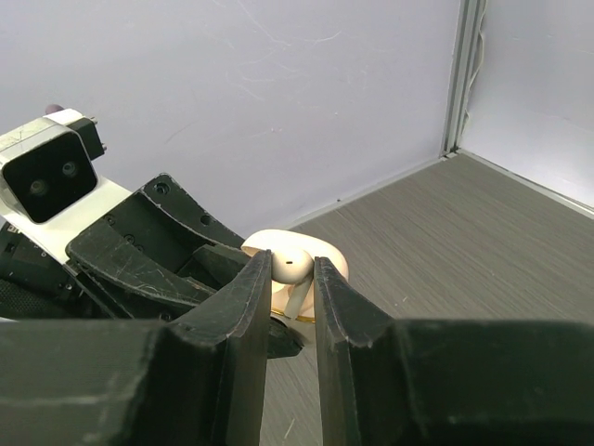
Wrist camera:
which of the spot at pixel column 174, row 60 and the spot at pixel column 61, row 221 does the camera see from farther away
spot at pixel column 174, row 60
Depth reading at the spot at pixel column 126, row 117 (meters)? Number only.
0.527
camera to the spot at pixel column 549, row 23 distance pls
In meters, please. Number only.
0.608
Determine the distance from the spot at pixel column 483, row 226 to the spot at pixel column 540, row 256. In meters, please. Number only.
0.101
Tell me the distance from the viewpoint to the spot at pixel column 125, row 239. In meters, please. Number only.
0.202
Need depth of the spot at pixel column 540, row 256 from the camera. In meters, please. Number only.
0.565
